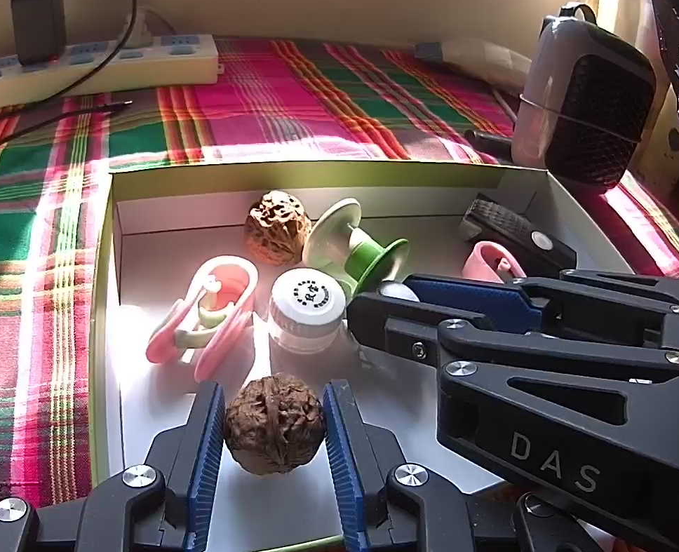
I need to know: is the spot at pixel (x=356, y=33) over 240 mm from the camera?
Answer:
Yes
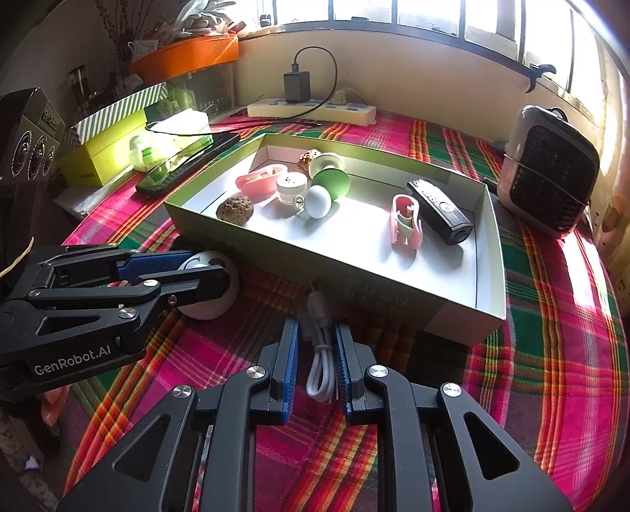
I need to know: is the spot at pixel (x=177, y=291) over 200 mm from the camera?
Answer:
No
